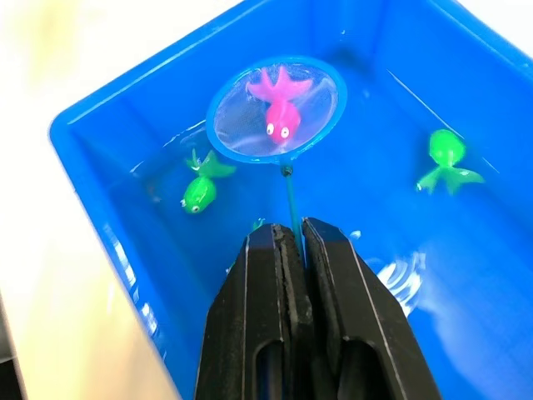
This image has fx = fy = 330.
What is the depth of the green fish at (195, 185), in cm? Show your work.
True span ≈ 3.8 cm
Opposite edges: (182, 205), (216, 156)
Apparent span = √((216 - 182)² + (205 - 156)²) = 60 px
Distance = focal length × true span / apparent span = 330 × 3.8 / 60 = 20.9 cm
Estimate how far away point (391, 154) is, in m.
0.196
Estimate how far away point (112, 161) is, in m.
0.193
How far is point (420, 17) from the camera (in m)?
0.167
